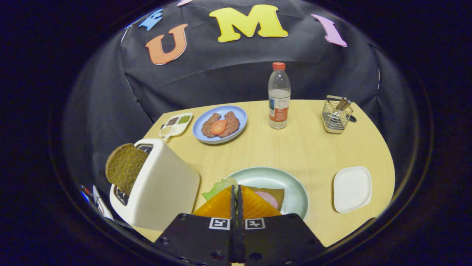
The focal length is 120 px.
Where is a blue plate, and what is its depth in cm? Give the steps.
Position in the image: (223, 109)
Endpoints: (193, 132), (246, 116)
Size in the image = √((246 - 193)² + (132 - 116)²) = 55 px
Real size ≈ 20.3 cm
Depth = focal length × real size / size in the image = 120 × 20.3 / 55 = 44.3 cm
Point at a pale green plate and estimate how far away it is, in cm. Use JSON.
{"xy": [267, 177], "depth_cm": 23.8}
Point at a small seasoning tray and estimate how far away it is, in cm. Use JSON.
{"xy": [176, 125], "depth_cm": 47.3}
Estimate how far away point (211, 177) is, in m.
0.283
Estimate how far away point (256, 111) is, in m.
0.473
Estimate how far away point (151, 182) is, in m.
0.125
